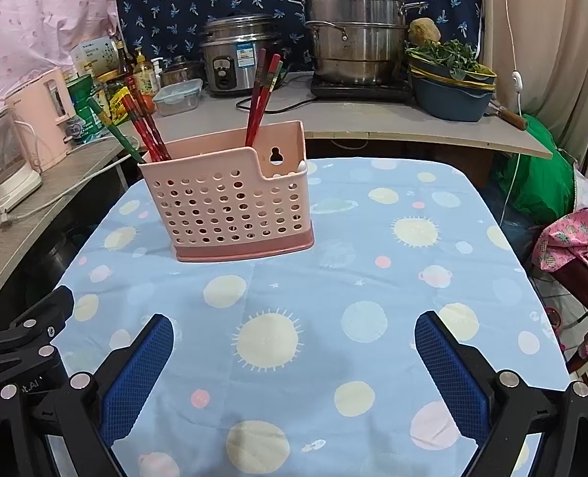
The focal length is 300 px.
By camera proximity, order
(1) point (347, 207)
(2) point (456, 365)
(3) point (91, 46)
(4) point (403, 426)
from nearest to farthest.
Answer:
(2) point (456, 365)
(4) point (403, 426)
(1) point (347, 207)
(3) point (91, 46)

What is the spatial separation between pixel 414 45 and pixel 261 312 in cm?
89.6

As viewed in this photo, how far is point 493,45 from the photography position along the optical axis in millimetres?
705

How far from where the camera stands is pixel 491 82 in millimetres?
539

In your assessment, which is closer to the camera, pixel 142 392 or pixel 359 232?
pixel 142 392

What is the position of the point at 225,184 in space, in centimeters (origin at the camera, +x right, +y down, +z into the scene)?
(-7.3, -5.7, 30.6)

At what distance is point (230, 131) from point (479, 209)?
386 mm

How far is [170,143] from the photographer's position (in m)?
0.335

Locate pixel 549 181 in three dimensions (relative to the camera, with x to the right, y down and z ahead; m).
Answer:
(0.756, -0.164, 0.632)

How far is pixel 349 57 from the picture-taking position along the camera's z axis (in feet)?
2.142

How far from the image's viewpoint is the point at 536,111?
0.843 meters

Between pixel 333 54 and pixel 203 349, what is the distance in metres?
0.730

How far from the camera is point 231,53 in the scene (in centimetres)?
73.5

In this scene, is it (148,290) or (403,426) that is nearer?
(403,426)

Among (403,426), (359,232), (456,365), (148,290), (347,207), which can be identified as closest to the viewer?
(456,365)

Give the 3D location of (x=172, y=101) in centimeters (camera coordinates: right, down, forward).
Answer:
(-35.4, -39.8, 75.3)

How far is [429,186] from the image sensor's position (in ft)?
1.529

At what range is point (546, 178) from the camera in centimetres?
63.2

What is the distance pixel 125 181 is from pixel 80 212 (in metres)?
0.151

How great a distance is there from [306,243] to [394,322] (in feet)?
0.492

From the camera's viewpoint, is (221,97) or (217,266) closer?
(217,266)

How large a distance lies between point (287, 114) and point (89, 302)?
0.581 metres

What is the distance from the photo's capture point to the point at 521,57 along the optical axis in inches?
26.05
